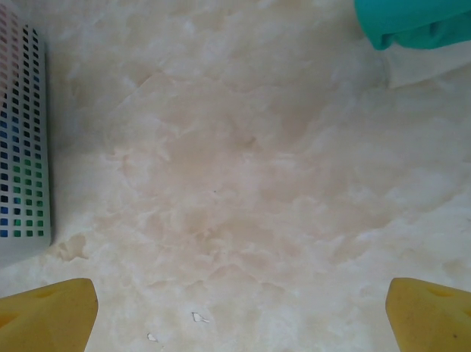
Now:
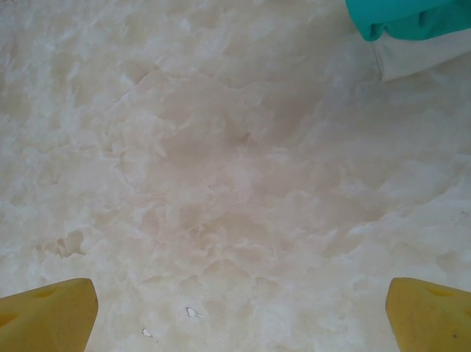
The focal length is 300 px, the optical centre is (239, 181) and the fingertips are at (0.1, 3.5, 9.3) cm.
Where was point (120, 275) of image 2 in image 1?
[124, 279]
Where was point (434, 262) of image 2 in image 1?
[440, 268]
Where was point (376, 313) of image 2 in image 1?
[383, 318]
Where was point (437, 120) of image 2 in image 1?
[443, 128]
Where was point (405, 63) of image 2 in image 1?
[413, 71]
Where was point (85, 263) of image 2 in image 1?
[87, 267]
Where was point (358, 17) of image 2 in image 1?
[369, 26]
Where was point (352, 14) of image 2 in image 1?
[362, 23]
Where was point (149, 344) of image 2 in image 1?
[154, 349]
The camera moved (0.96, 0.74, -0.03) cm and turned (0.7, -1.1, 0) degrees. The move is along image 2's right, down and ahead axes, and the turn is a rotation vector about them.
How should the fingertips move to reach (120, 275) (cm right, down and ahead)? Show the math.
In image 1: (124, 279)
Lens distortion: small
With the camera's turn undone = (124, 279) rotated by (-0.7, 1.1, 0) degrees = (130, 282)
Shift in x = 130 - 120 = 10 px
Pixels from centre = 130 - 239 = -109 px
Depth = (focal length * move right - pixels from centre * move ahead) / shift = (300 * 0.96 - (-109) * (-0.03)) / 10 = (288 - 3.27) / 10 = 284.73 / 10 = 28.5 cm
Right of the camera ~ -11.5 cm
Down from the camera ~ 9.1 cm
Offset = (right, down, depth) - fingertips = (-11.5, 9.1, 28.5) - (0.1, 3.5, 9.3) = (-11.6, 5.6, 19.2) cm
Would the fingertips close on that exact spot? no
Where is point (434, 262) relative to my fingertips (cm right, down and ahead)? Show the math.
In image 1: (440, 268)
Lens distortion: small
With the camera's turn undone = (440, 268) rotated by (-0.7, 1.1, 0) degrees = (449, 273)
Shift in x = 449 - 434 = 15 px
Pixels from centre = 449 - 239 = 210 px
Depth = (focal length * move right - pixels from centre * move ahead) / shift = (300 * 0.96 - 210 * (-0.03)) / 15 = (288 - (-6.3)) / 15 = 294.3 / 15 = 19.6 cm
Right of the camera ~ 12.9 cm
Down from the camera ~ 5.4 cm
Offset = (right, down, depth) - fingertips = (12.9, 5.4, 19.6) - (0.1, 3.5, 9.3) = (12.8, 1.9, 10.3) cm
Would the fingertips close on that exact spot? no
